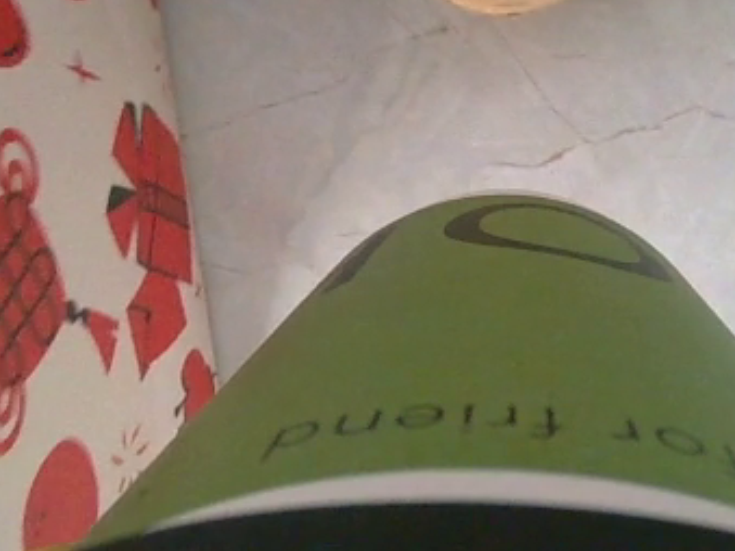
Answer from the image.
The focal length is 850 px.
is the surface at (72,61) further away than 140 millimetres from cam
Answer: yep
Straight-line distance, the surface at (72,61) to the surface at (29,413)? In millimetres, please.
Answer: 86 millimetres
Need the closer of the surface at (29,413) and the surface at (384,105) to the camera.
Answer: the surface at (29,413)
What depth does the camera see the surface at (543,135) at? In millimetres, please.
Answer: 269 millimetres
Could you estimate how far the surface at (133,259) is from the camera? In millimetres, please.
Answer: 240 millimetres
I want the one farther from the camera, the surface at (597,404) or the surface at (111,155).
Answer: the surface at (111,155)
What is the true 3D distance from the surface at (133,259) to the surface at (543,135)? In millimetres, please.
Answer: 129 millimetres
